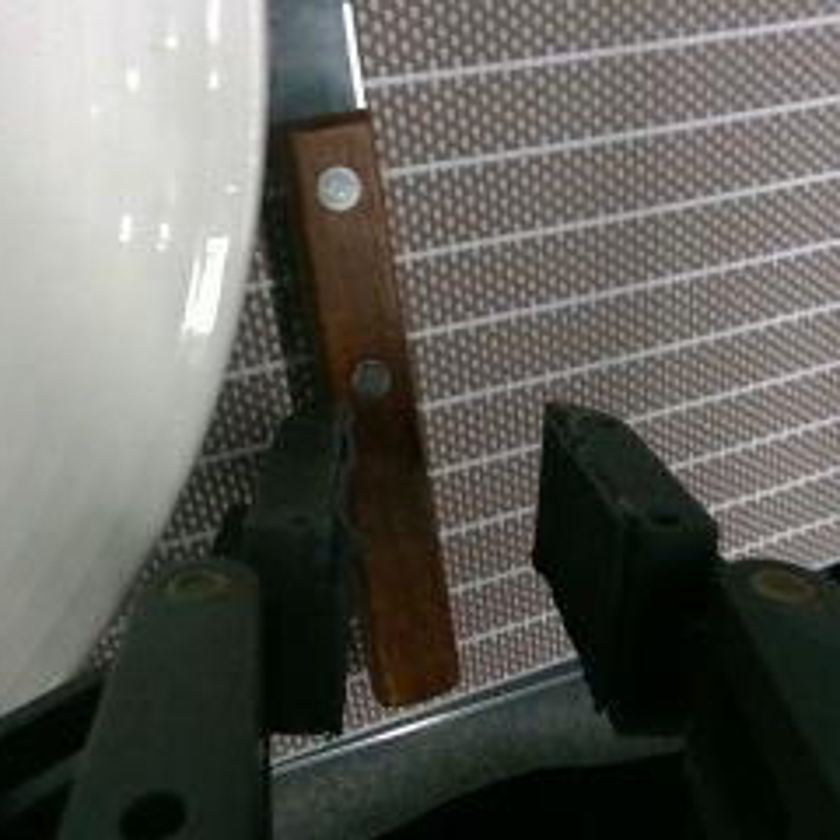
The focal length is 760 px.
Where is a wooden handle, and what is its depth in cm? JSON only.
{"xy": [362, 348], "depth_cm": 9.2}
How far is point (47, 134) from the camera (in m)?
0.072
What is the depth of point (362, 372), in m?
0.093
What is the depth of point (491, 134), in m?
0.115
